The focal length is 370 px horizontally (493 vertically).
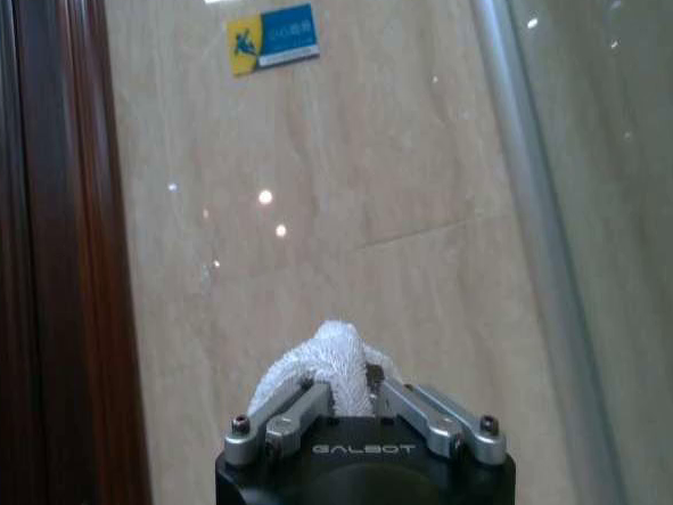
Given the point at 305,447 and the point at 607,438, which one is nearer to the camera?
the point at 305,447

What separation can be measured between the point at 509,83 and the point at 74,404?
27.95 inches

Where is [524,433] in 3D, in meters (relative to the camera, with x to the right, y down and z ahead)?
(0.236, 0.170, 0.463)

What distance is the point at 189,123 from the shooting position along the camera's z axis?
1.654 feet

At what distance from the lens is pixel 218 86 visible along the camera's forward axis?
513mm

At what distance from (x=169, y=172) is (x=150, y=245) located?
3.02 inches

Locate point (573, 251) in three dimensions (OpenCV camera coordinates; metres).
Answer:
(0.293, -0.001, 0.457)

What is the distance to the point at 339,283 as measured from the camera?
481mm

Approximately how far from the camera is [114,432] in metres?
0.433

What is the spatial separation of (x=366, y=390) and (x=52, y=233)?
606mm

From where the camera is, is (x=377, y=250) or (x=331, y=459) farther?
(x=377, y=250)

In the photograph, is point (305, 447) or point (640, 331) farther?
point (640, 331)

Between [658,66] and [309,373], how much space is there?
0.639 meters

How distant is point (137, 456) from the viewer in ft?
1.404

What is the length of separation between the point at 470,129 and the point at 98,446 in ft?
1.842

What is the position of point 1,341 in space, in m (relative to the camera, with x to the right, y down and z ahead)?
(-0.501, 0.100, 0.549)

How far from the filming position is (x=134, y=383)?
1.445ft

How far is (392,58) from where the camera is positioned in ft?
1.722

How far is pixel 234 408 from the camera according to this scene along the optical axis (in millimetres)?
457

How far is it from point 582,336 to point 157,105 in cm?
58.9

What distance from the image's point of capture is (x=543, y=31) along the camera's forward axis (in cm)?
50.2
